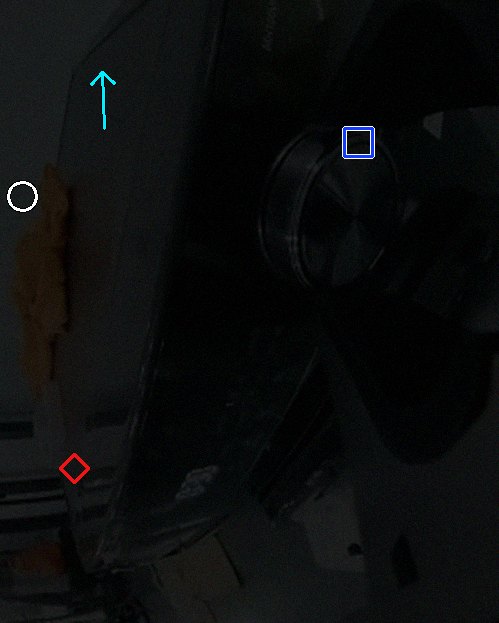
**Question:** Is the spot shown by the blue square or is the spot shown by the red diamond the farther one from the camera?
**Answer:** the spot shown by the red diamond

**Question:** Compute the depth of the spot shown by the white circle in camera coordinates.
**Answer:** approximately 24.0 inches

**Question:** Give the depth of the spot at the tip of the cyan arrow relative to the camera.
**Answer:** approximately 5.6 inches

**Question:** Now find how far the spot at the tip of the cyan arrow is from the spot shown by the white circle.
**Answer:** approximately 27.5 inches

